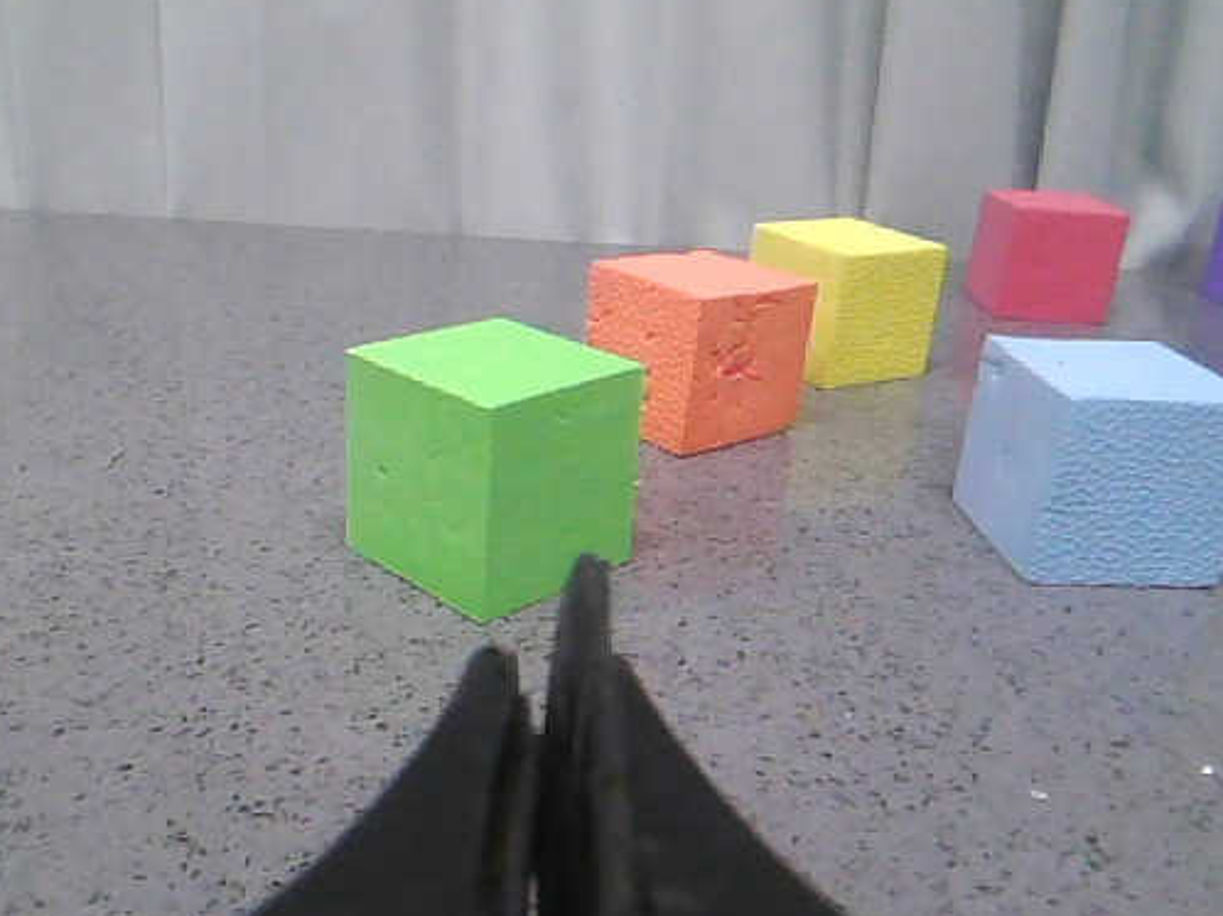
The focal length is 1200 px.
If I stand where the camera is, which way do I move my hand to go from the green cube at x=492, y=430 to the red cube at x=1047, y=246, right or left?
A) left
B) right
B
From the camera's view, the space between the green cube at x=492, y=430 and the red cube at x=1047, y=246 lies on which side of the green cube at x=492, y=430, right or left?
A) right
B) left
A
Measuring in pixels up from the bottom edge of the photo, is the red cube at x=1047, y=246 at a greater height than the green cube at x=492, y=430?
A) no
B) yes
B
